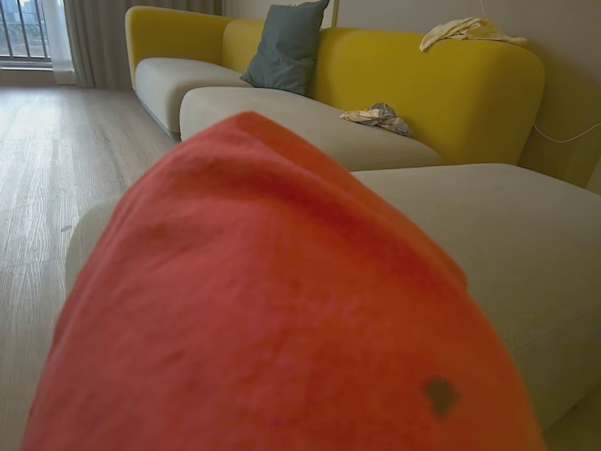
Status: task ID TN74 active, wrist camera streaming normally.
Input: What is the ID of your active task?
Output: The active task ID is TN74.
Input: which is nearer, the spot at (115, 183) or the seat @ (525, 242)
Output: the seat @ (525, 242)
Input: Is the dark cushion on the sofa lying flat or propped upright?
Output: Propped upright
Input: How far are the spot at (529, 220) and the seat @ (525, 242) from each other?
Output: approximately 3.8 inches
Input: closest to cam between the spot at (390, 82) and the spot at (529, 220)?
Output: the spot at (529, 220)
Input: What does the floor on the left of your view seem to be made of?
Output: It seems to be made of pale wood or wood-effect planks.
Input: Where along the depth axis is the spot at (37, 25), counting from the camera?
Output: approximately 113.7 inches
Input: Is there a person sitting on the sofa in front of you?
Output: No, nobody is.
